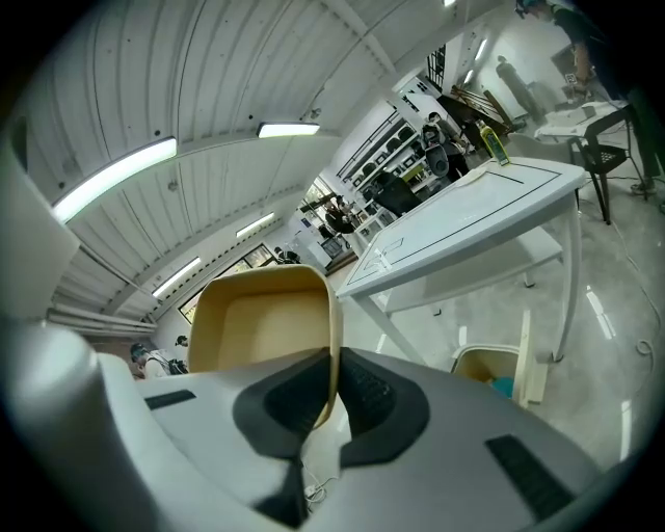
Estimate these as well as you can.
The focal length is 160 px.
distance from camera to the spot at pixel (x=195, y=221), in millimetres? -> Looks like 2257mm.
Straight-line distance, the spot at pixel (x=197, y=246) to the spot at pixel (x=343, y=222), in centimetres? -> They're about 313.9cm apart.
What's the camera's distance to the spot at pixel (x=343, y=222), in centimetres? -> About 322.5cm.
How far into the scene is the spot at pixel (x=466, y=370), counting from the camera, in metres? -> 0.428m, roughly.
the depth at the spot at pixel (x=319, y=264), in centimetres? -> Its depth is about 592.0cm.
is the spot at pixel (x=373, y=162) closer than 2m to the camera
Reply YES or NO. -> NO
